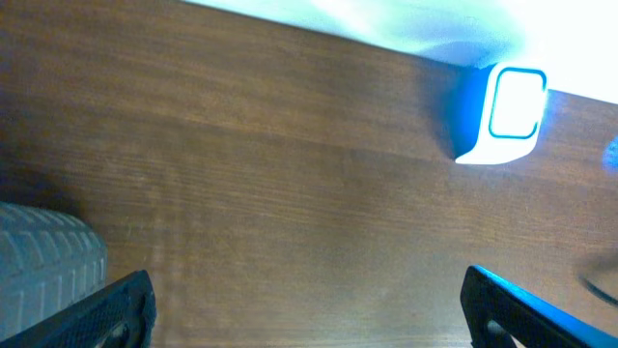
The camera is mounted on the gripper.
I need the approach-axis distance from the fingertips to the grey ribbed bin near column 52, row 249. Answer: Approx. 11.2 centimeters.
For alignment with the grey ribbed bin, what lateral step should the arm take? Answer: 19.2 centimeters left.
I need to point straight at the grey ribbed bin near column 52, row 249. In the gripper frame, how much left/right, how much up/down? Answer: 19.2 centimeters left / 8.0 centimeters down.
